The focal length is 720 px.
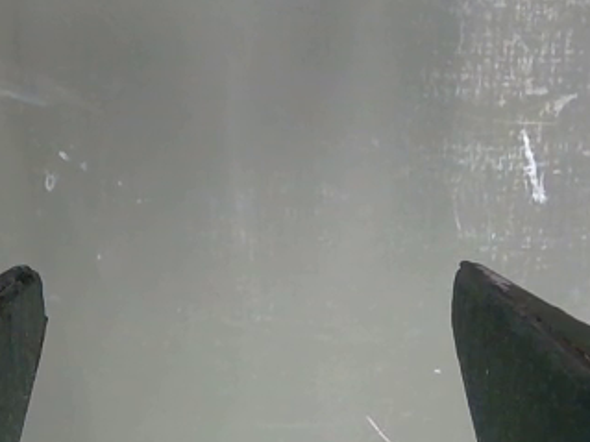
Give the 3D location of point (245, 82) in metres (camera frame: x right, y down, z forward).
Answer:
(-0.017, -0.046, 0.239)

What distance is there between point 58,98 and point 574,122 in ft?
0.576

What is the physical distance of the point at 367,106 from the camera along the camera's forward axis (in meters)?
0.245

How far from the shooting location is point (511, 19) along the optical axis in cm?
23.9

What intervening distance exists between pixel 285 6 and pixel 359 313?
113mm

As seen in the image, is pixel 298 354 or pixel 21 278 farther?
pixel 298 354

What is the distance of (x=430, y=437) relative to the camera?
28.9cm

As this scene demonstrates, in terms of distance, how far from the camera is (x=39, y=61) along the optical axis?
0.231 metres

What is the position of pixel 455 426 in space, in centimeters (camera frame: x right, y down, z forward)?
(6.2, 7.9, 28.9)

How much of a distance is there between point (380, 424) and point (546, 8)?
163 mm

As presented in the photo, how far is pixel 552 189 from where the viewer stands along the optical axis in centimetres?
25.9

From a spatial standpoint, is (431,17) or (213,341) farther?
(213,341)

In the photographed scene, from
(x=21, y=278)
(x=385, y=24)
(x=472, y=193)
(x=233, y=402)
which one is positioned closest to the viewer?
(x=21, y=278)

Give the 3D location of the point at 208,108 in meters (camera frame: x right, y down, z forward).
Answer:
(-0.029, -0.038, 0.241)

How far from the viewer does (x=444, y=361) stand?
0.279 meters

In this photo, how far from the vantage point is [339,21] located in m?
0.235

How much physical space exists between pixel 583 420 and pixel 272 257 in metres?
0.173

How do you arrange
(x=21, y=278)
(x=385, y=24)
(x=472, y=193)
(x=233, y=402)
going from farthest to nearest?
(x=233, y=402) → (x=472, y=193) → (x=385, y=24) → (x=21, y=278)

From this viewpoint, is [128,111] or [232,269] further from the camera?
[232,269]

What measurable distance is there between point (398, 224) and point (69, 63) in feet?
0.414

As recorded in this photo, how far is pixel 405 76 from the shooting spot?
0.796 feet

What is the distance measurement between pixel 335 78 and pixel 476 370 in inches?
5.12

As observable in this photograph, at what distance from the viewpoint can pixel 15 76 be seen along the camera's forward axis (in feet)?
0.763
